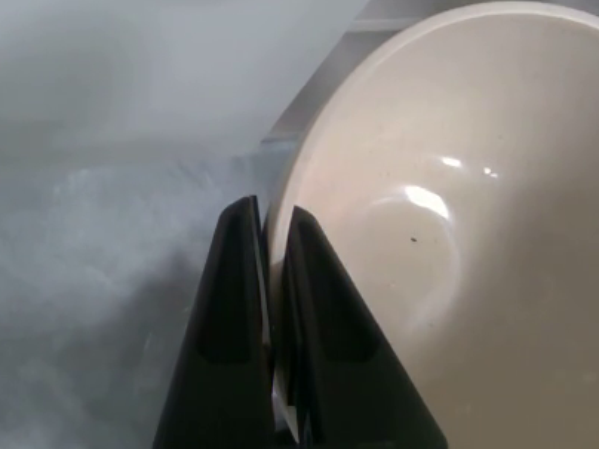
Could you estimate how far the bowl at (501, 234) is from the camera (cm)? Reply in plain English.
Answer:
It's 18.7 centimeters away.
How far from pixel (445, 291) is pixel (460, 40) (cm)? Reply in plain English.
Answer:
My estimate is 9.4 centimeters.
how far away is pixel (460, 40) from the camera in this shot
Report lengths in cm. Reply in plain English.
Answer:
Roughly 13.1 centimeters.
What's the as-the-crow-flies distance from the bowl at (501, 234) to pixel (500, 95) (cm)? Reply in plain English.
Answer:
That's roughly 5.4 centimeters.
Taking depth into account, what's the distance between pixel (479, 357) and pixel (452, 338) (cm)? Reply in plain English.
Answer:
Around 1.1 centimeters.
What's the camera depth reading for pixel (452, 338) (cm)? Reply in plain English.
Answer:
Roughly 18.5 centimeters from the viewpoint.
